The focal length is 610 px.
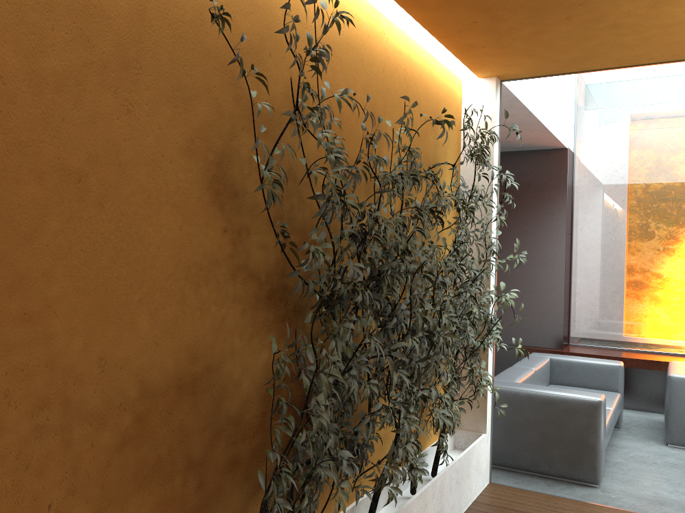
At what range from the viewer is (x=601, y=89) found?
746 cm

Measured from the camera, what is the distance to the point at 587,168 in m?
7.53

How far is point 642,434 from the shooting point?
5904 mm

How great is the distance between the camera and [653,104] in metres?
7.18

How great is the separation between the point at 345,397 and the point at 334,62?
1581mm

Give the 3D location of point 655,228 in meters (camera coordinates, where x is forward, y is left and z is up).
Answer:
(7.16, -3.69, 0.33)

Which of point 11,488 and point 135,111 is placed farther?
point 135,111

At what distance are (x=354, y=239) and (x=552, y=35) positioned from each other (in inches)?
75.1

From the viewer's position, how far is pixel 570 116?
24.2 ft

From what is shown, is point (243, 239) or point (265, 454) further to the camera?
point (265, 454)

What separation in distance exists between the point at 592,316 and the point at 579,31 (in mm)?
4813

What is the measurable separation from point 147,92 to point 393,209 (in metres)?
1.71

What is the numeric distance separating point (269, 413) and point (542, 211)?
18.6ft

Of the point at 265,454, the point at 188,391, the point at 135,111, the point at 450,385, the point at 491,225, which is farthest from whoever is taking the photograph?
the point at 491,225

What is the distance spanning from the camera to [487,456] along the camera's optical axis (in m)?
4.47

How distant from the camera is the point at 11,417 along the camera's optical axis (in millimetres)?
1515

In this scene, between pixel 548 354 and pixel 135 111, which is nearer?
pixel 135 111

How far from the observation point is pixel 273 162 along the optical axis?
2137mm

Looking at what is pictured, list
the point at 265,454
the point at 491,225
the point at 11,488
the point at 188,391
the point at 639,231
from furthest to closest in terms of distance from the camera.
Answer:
the point at 639,231 → the point at 491,225 → the point at 265,454 → the point at 188,391 → the point at 11,488

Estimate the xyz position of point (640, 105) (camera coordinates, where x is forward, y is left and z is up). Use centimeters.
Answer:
(725, -356, 180)

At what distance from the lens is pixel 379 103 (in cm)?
330

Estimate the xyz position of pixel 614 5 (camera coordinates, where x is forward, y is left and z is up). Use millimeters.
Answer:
(3114, -1395, 1290)

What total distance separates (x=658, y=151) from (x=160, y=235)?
22.5ft
